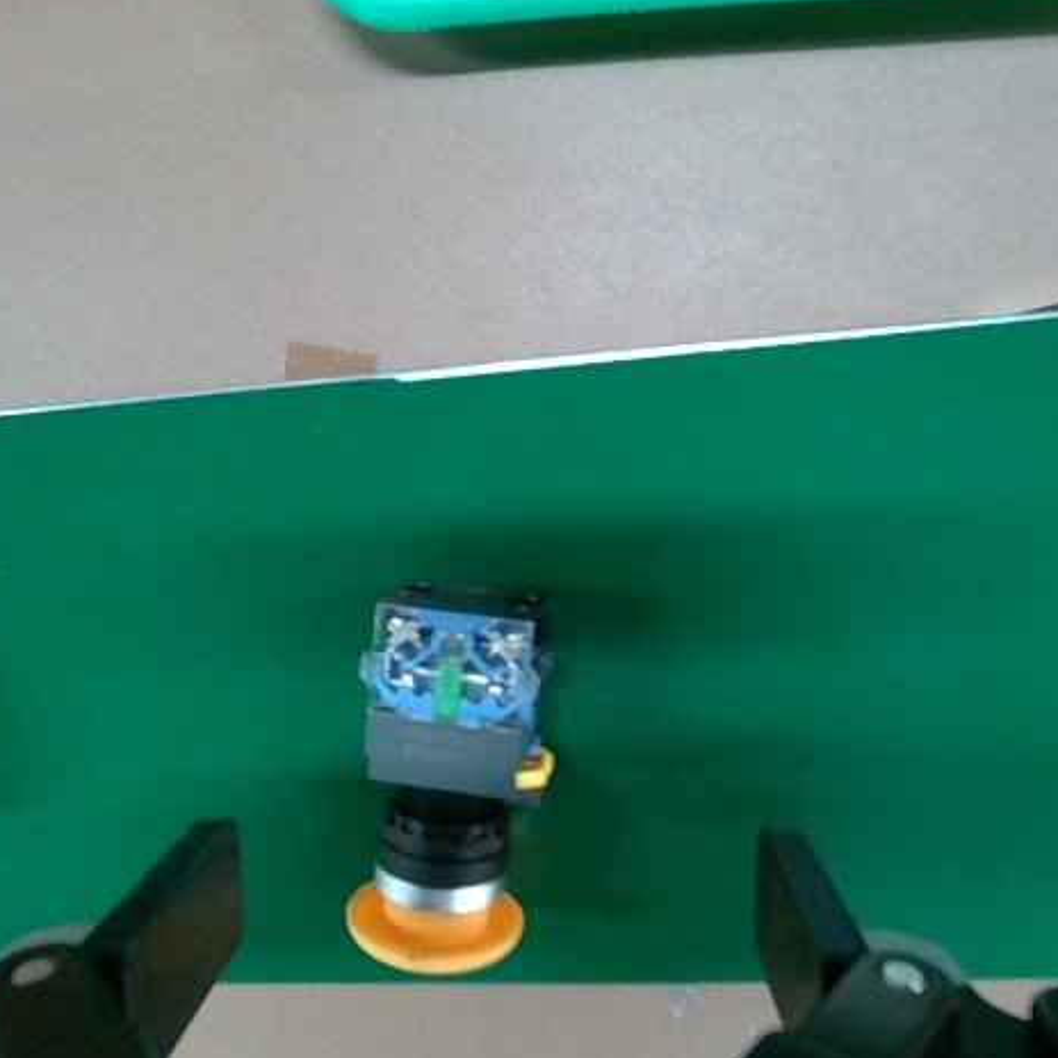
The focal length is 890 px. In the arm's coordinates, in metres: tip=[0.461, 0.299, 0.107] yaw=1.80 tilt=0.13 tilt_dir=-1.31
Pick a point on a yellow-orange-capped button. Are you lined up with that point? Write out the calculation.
Yellow-orange-capped button: pixel (450, 767)
Going straight down, the gripper lands at: (521, 810)
Offset right in the picture ≈ -0.014 m
Offset up in the picture ≈ 0.010 m
Picture right, in the arm's axes = (cos(yaw), sin(yaw)) = (cos(1.80), sin(1.80)) = (-0.227, 0.974)
Picture up, in the arm's axes = (-sin(yaw), cos(yaw)) = (-0.974, -0.227)
Move = offset right × picture right + offset up × picture up = -0.014 × (-0.227, 0.974) + 0.010 × (-0.974, -0.227) = (-0.007, -0.016) m
Goal = tip + move = (0.461, 0.299) + (-0.007, -0.016) = (0.454, 0.283) m
Distance to move = √((-0.007)² + (-0.016)²) = 0.017 m
Lined up (within 0.02 m)? 0.017 < 0.02, so yes
